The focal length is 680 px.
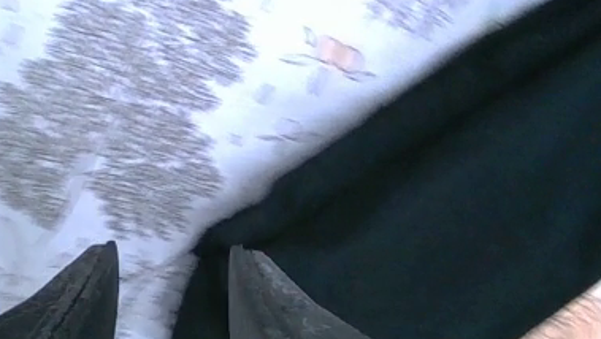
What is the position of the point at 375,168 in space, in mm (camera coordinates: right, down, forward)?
(25, 0, 253)

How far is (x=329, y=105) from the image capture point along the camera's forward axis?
0.256 metres

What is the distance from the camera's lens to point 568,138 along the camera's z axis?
254 mm

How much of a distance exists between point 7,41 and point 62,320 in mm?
180

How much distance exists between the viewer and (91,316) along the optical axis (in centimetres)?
11.8

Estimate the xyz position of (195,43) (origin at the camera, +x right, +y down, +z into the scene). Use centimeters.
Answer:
(-3.9, -4.6, 24.9)

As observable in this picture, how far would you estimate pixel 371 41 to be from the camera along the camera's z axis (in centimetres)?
25.6

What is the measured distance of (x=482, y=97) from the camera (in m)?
0.254

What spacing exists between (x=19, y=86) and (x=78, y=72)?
2.3cm

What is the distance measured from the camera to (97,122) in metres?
0.248

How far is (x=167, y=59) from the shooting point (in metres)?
0.248

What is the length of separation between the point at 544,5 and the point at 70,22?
170 millimetres

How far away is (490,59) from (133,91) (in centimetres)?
12.7

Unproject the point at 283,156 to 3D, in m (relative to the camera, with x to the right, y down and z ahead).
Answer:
(-0.008, -0.005, 0.256)

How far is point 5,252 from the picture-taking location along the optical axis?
0.248 meters

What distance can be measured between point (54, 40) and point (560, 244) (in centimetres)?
19.6

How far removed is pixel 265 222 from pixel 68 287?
14.5cm

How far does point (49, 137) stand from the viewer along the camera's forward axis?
0.246 m
